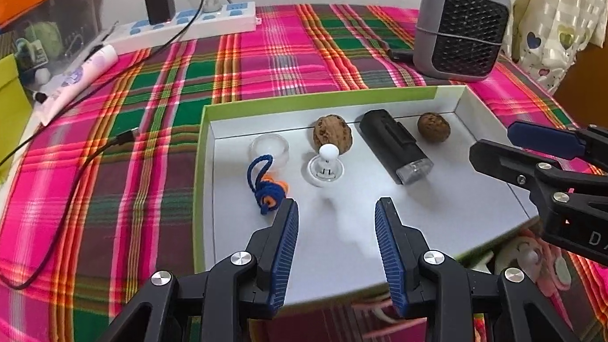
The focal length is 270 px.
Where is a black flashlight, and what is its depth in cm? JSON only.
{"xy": [394, 145], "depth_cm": 19.7}
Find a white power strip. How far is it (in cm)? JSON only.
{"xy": [229, 20], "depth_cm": 34.2}
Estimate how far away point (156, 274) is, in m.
0.062
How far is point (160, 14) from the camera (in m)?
0.314
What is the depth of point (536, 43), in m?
0.583
